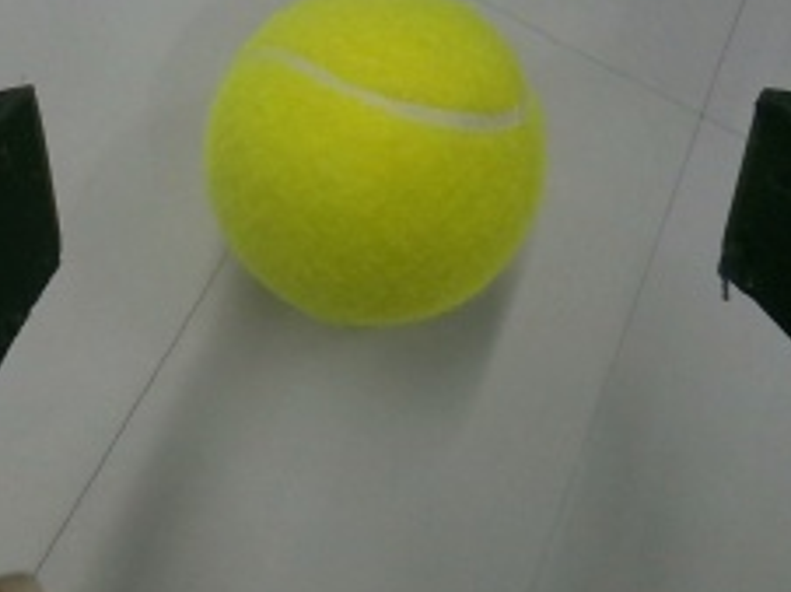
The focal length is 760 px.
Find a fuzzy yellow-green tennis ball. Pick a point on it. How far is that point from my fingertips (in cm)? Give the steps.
Where the fingertips would meet: pixel (376, 156), depth: about 10.8 cm
Fuzzy yellow-green tennis ball: pixel (376, 124), depth: about 12.1 cm
Forward = object depth - fingertip depth = 12.1 - 10.8 = 1.3 cm
Right of the fingertips: about 0.1 cm
Down from the fingertips: about -0.6 cm
Straight-line distance = sqrt(forward^2 + right^2 + down^2) = sqrt(1.3^2 + 0.1^2 + (-0.6)^2) = 1.4 cm
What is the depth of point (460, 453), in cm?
16.6
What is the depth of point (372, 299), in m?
0.133
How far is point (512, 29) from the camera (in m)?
0.210
